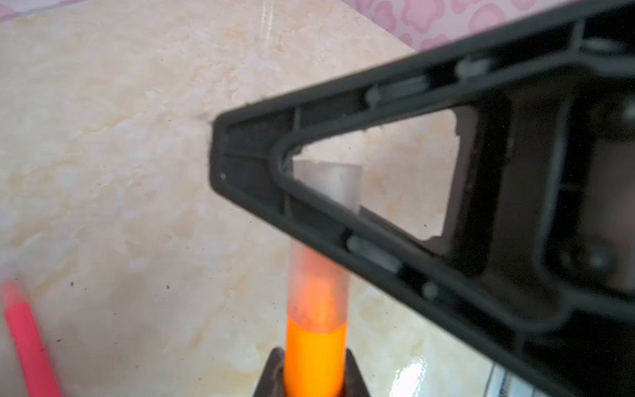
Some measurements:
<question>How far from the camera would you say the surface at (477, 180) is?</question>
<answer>Approx. 7.5 cm</answer>
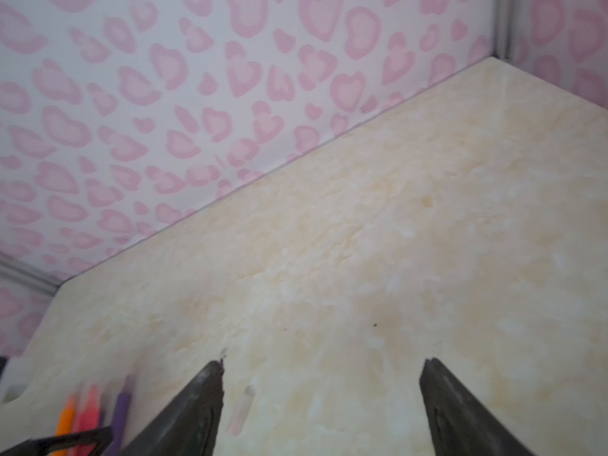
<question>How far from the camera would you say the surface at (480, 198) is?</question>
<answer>Approx. 30.7 cm</answer>
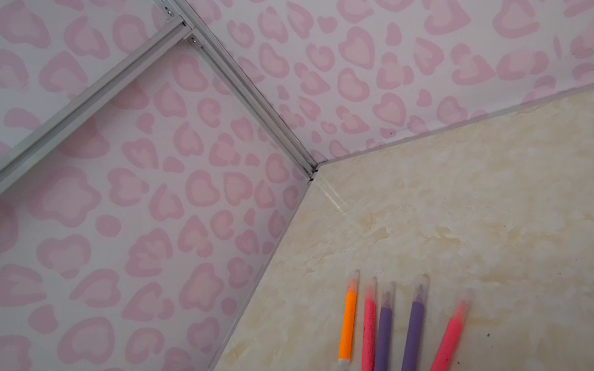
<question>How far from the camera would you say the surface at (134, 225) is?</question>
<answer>Approx. 66.2 cm</answer>
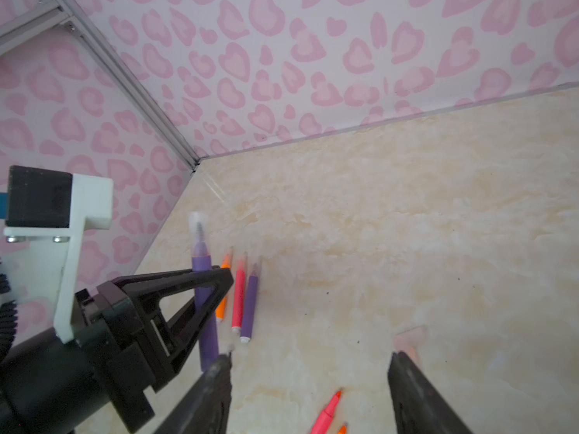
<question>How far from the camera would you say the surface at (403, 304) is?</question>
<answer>Approx. 32.5 cm</answer>
